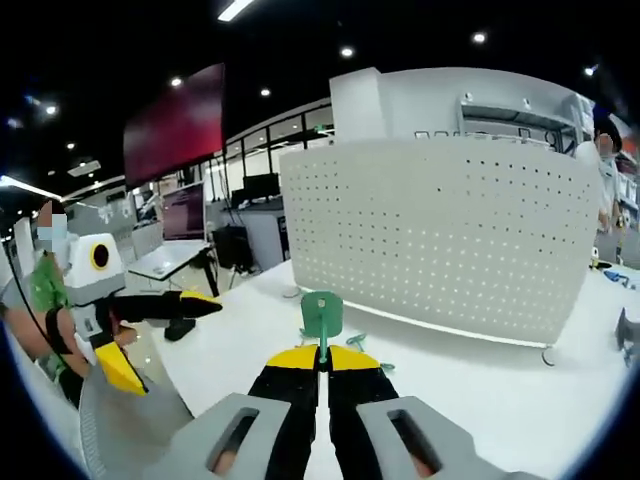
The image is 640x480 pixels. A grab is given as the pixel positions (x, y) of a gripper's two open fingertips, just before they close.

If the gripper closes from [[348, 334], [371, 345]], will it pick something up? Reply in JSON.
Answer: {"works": true}

